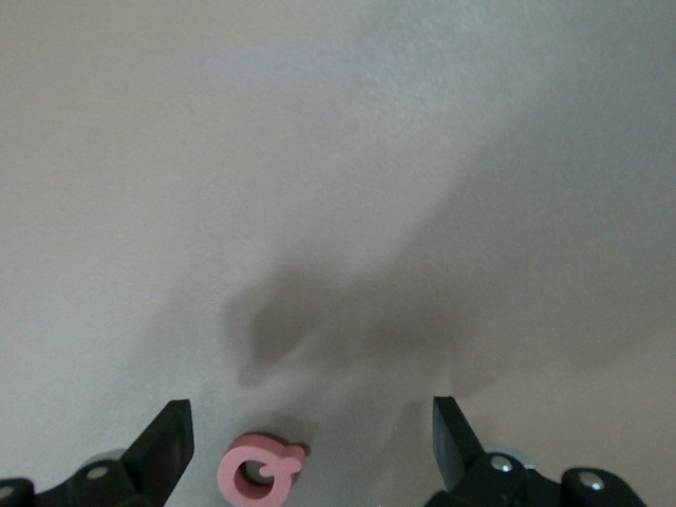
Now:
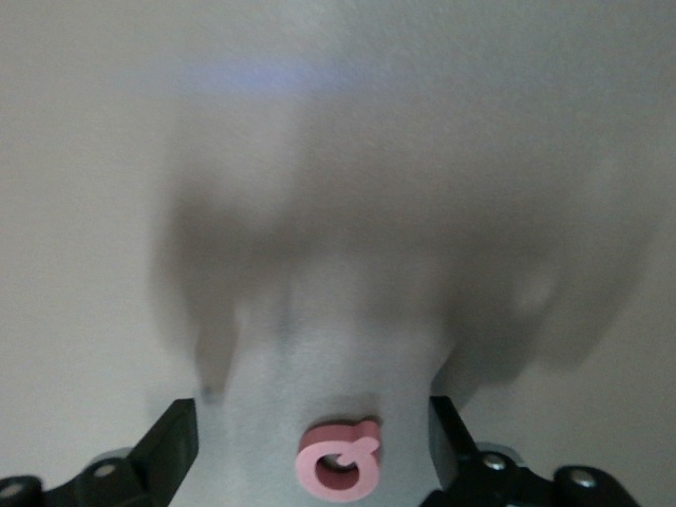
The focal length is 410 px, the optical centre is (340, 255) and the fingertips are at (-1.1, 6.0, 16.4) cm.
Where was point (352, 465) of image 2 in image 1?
[270, 479]
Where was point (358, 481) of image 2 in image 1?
[267, 495]
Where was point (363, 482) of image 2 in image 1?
[271, 497]
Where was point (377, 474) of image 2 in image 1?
[287, 495]
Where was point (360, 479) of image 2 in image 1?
[270, 494]
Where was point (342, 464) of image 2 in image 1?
[262, 474]
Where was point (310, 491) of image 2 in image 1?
[221, 489]
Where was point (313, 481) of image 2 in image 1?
[230, 480]
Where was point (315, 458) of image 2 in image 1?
[242, 460]
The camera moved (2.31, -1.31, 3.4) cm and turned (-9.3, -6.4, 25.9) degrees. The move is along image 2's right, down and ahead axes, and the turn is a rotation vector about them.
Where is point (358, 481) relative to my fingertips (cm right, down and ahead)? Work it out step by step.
Same point in image 1: (267, 495)
Lens distortion: small
Without the rotation = (267, 495) rotated by (9.3, 6.4, -25.9) degrees = (405, 412)
Shift in y = 412 - 481 = -69 px
Pixels from centre = 412 - 255 = 157 px
Depth = (focal length * move down - pixels from centre * move ahead) / shift = (410 * (-1.31) - 157 * 3.4) / (-69) = (-537.1 - 533.8) / (-69) = -1070.9 / (-69) = 15.5 cm
Right of the camera = (x - centre x) * depth / focal length = (358 - 340) * 15.5 / 410 = 0.7 cm
Down from the camera = (y - centre y) * depth / focal length = (481 - 255) * 15.5 / 410 = 8.5 cm
Offset = (right, down, depth) - fingertips = (0.7, 8.5, 15.5) - (-1.1, 6.0, 16.4) = (1.8, 2.5, -0.9) cm
Between the fingers? no
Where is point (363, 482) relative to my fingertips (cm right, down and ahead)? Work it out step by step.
Same point in image 1: (271, 497)
Lens distortion: small
Without the rotation = (271, 497) rotated by (9.3, 6.4, -25.9) degrees = (409, 412)
Shift in y = 412 - 482 = -70 px
Pixels from centre = 412 - 255 = 157 px
Depth = (focal length * move down - pixels from centre * move ahead) / shift = (410 * (-1.31) - 157 * 3.4) / (-70) = (-537.1 - 533.8) / (-70) = -1070.9 / (-70) = 15.3 cm
Right of the camera = (x - centre x) * depth / focal length = (363 - 340) * 15.3 / 410 = 0.9 cm
Down from the camera = (y - centre y) * depth / focal length = (482 - 255) * 15.3 / 410 = 8.5 cm
Offset = (right, down, depth) - fingertips = (0.9, 8.5, 15.3) - (-1.1, 6.0, 16.4) = (2.0, 2.5, -1.1) cm
Between the fingers? no
